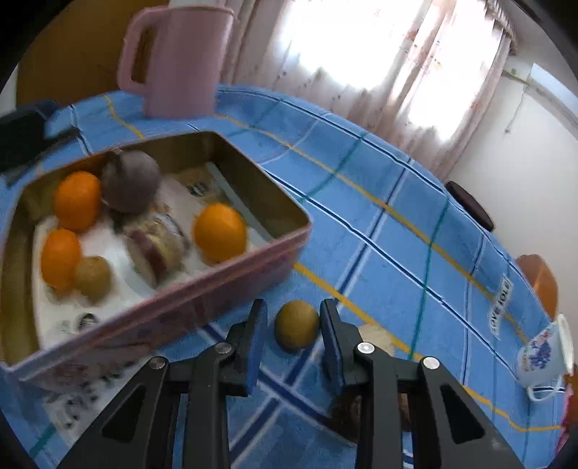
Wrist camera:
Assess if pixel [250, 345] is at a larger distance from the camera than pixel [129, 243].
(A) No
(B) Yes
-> A
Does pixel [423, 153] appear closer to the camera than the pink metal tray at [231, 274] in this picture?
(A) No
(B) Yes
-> A
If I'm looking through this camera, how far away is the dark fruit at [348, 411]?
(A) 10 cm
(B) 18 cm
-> A
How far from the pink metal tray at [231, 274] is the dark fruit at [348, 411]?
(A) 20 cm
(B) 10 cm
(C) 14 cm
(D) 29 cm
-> B
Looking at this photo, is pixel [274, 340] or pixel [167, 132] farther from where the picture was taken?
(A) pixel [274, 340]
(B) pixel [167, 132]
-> B
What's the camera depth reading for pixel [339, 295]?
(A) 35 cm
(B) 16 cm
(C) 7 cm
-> B
